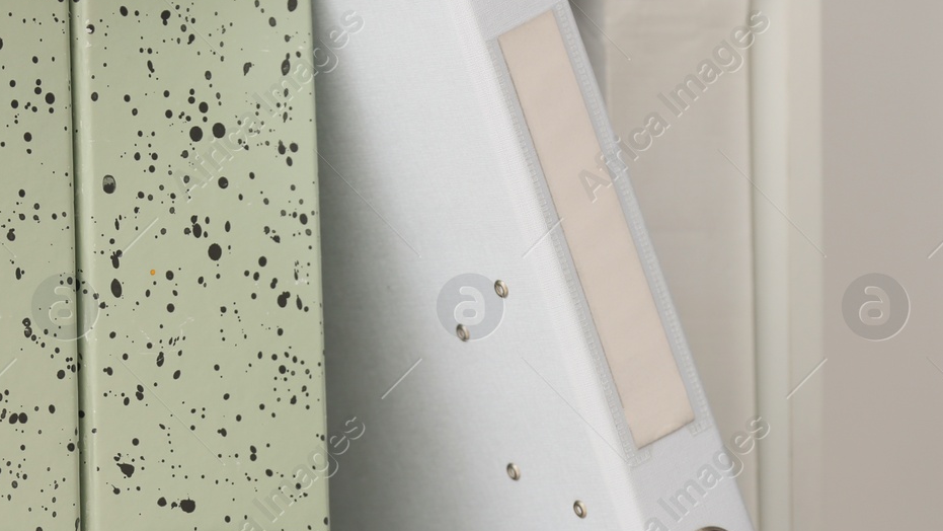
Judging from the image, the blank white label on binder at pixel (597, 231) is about 172 millimeters long.
